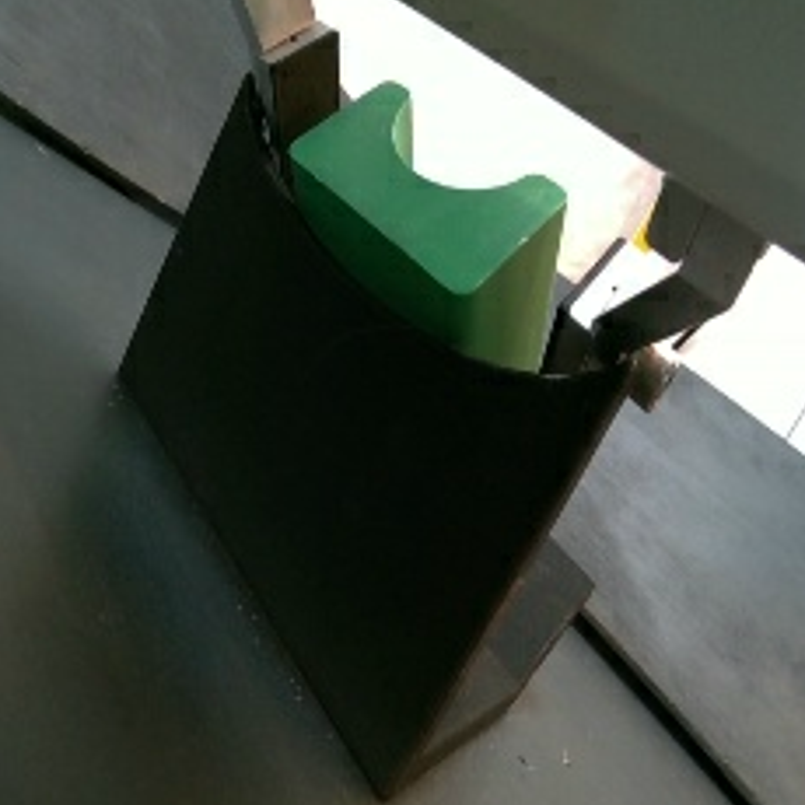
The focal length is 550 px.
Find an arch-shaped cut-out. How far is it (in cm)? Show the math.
Position in the image: (474, 267)
Edges: (302, 138), (548, 293)
Apparent size = √((548 - 302)² + (293 - 138)²) = 291 px
Physical size ≈ 6.3 cm
Distance from the camera = focal length · physical size / apparent size = 550 · 6.3 / 291 = 11.9 cm
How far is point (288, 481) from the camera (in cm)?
12.5
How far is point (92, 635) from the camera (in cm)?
8.7
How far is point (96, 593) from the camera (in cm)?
9.4
